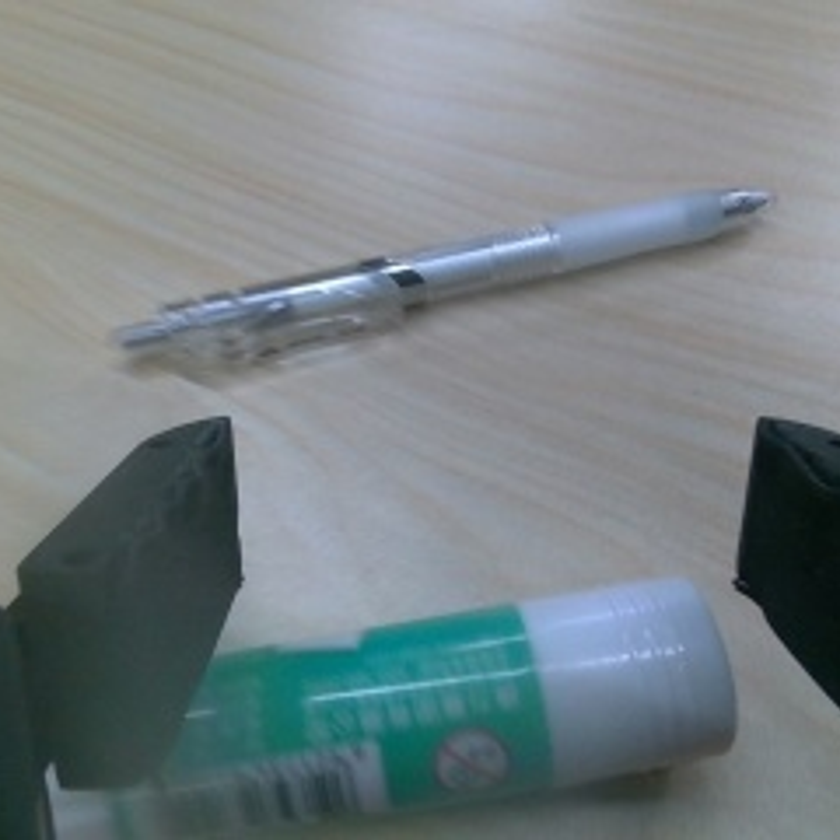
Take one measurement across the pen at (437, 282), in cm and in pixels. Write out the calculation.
Actual span ≈ 14.1 cm
Endpoints: (131, 351), (756, 212)
Span in the image = √((756 - 131)² + (351 - 212)²) = 640 px
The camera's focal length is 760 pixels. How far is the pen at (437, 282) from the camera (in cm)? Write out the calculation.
Distance = focal length · actual span / span in the image = 760 · 14.1 / 640 = 16.7 cm
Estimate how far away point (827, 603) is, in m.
0.08
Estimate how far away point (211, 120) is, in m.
0.21
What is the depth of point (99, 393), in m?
0.16
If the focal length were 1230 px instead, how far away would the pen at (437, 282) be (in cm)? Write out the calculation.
Distance = focal length · actual span / span in the image = 1230 · 14.1 / 640 = 27.1 cm
